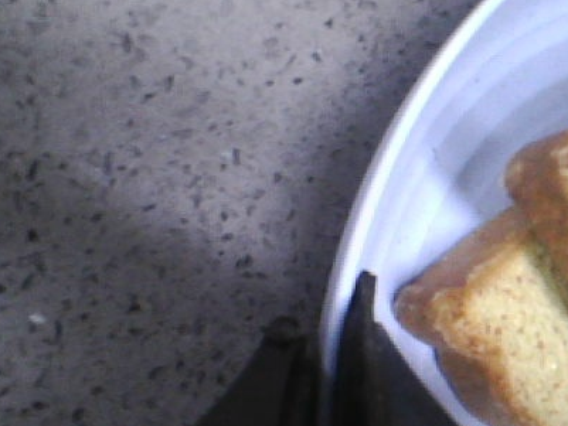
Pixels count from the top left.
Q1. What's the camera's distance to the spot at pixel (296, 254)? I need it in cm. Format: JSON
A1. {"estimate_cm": 14.6}

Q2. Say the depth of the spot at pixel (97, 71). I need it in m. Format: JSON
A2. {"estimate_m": 0.131}

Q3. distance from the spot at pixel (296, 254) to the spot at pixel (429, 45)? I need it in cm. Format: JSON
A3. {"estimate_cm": 5.9}

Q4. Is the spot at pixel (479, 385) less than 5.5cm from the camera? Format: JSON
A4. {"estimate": false}

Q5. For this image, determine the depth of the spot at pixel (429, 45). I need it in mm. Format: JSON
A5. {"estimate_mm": 161}

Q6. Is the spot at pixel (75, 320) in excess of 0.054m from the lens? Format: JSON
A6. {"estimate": true}

